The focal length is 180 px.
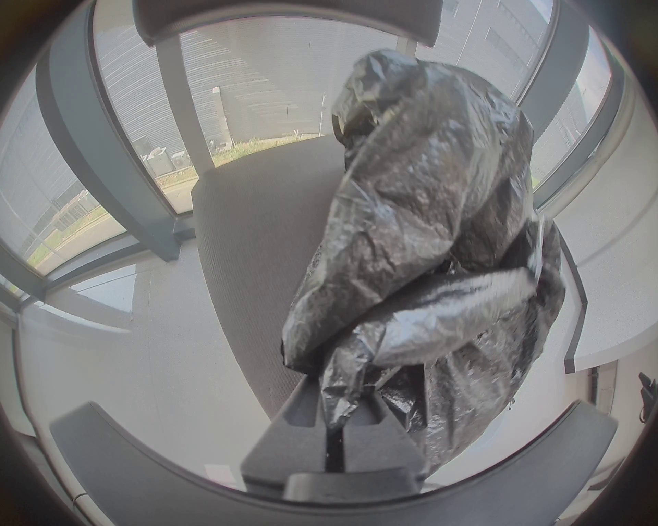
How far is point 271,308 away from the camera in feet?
0.393

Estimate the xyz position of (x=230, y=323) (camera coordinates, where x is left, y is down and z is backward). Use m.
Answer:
(0.071, 0.043, -0.115)

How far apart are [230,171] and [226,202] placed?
0.182 feet

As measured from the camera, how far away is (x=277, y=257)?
0.441 ft

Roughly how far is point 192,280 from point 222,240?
1.803ft

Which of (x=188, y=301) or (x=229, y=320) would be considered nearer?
(x=229, y=320)

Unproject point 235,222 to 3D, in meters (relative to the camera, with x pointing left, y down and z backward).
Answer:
(0.085, -0.038, -0.147)

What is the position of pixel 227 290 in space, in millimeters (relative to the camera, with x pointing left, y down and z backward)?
(78, 20, -125)

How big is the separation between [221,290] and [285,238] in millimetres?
66

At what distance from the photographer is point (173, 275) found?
0.518m

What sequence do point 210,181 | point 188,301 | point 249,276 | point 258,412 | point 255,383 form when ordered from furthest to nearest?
point 188,301, point 258,412, point 210,181, point 249,276, point 255,383

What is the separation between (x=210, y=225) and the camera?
0.486ft

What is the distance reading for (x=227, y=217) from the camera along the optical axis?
0.150 metres

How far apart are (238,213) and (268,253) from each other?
0.188 feet

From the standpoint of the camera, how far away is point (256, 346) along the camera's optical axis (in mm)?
109

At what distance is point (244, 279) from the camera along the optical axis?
0.418 feet

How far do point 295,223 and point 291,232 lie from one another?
1.1 centimetres

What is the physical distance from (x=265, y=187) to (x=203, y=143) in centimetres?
9.9

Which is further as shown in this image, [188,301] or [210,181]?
[188,301]

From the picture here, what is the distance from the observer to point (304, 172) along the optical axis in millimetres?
187

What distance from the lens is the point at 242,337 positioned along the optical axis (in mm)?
111

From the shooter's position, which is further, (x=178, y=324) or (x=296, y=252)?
(x=178, y=324)

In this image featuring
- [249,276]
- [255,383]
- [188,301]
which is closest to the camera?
[255,383]
